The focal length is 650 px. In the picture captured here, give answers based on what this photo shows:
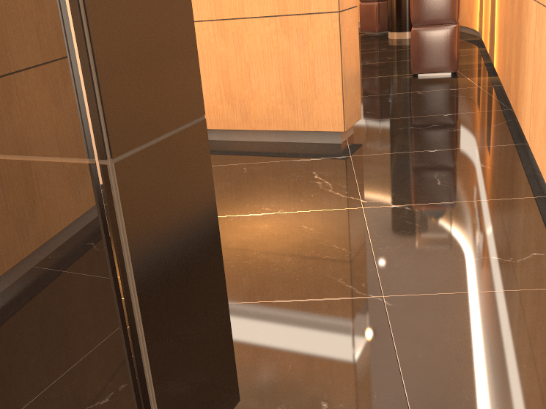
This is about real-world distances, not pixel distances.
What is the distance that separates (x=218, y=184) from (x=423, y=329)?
81.9 inches

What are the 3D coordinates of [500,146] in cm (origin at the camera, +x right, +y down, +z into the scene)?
(151, -38, 439)

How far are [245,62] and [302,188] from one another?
1.37 meters

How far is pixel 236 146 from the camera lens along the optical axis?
16.4 ft

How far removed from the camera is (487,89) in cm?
611

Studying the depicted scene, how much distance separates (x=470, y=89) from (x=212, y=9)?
2.72 m

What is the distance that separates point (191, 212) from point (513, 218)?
6.96ft

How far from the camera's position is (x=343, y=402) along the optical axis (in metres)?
2.01

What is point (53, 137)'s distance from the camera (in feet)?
3.85

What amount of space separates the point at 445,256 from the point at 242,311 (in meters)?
0.95

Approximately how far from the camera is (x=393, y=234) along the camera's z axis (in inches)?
125

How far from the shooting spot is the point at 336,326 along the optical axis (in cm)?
243

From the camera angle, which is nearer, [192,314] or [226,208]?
[192,314]

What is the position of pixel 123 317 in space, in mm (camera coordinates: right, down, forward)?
(-335, 254, 1440)

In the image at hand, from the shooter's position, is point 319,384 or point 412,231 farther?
point 412,231

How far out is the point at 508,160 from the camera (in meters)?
4.11

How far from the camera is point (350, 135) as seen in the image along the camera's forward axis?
16.4 ft

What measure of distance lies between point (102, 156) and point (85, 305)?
0.30m

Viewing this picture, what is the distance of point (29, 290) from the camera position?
110 centimetres

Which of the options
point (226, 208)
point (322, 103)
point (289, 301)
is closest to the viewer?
point (289, 301)

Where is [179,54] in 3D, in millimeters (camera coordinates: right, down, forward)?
(-220, -354, 1533)

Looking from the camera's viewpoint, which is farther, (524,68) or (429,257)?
(524,68)

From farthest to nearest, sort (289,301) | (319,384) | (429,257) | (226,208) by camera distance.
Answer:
(226,208) > (429,257) > (289,301) > (319,384)
